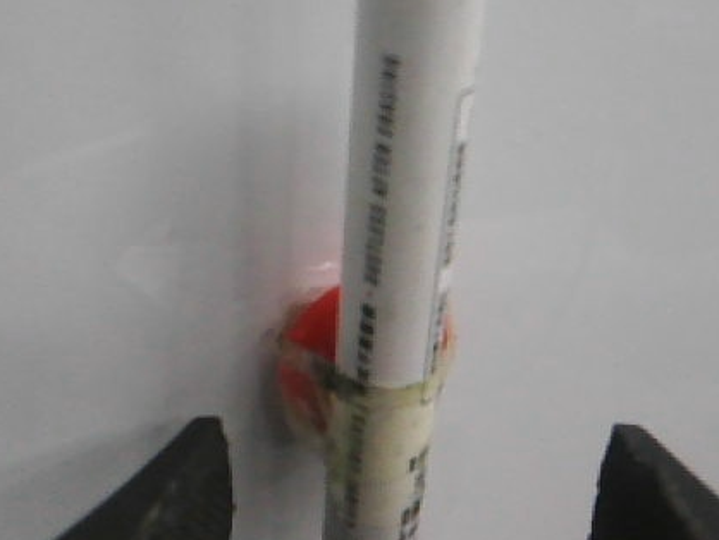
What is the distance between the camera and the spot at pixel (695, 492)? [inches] 3.7 inches
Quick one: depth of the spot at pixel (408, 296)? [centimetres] 10.8 centimetres
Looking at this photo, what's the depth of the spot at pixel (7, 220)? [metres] 0.110 metres
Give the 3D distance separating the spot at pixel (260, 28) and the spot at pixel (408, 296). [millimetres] 40 millimetres
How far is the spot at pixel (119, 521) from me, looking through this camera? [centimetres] 8.6 centimetres
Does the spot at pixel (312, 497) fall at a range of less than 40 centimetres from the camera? yes
